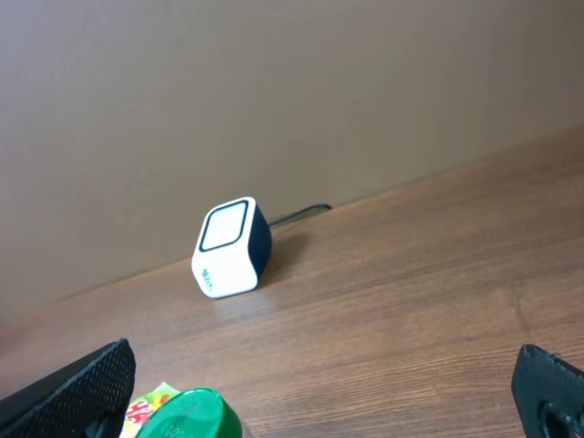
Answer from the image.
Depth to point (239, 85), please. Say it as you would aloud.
Fifty-seven centimetres.
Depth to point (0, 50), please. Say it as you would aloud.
Sixty centimetres.
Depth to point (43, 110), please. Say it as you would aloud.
Sixty-four centimetres.
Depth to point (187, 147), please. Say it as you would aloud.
Sixty-three centimetres.
